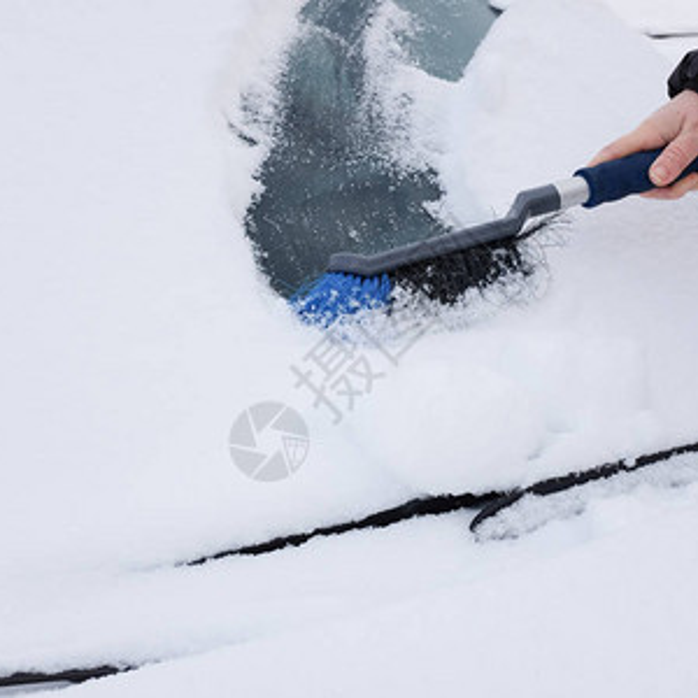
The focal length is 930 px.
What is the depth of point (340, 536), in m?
0.59
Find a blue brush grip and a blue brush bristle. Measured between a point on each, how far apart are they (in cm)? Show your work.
Blue brush grip: at (638, 173), depth: about 73.3 cm
Blue brush bristle: at (340, 296), depth: about 67.1 cm
Gap in the image plane: about 25.3 cm
Depth gap = 73.3 - 67.1 = 6.2 cm
Distance = sqrt(gap in the image plane^2 + depth gap^2) = sqrt(25.3^2 + 6.2^2) = 26.0 cm
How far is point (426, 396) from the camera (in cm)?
61.3
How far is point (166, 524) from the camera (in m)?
0.57
